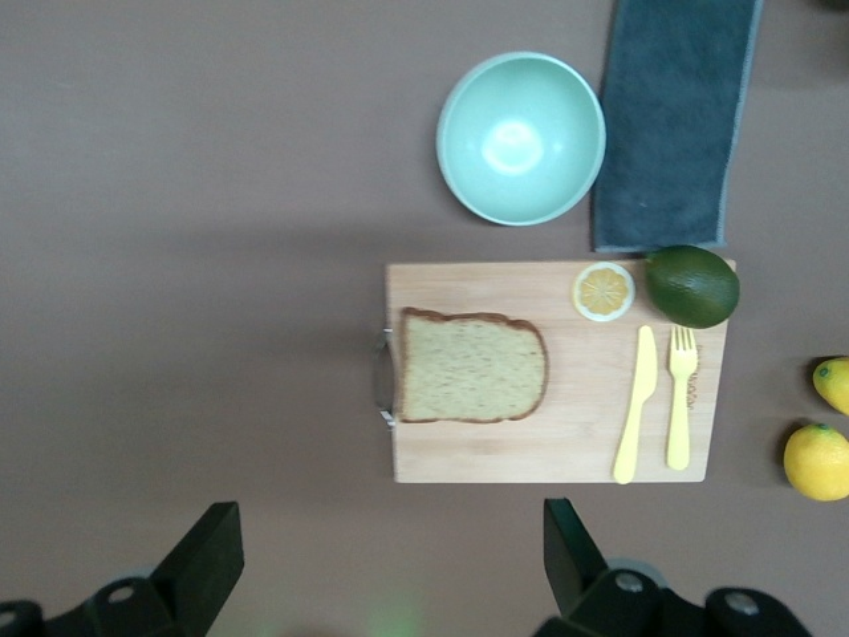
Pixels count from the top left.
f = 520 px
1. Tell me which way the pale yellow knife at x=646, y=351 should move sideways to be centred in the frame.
left
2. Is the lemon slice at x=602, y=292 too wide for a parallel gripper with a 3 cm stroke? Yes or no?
yes
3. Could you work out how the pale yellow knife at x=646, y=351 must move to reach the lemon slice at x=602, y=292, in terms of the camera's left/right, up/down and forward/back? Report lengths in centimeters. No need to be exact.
5 cm left, then 6 cm up, then 2 cm back
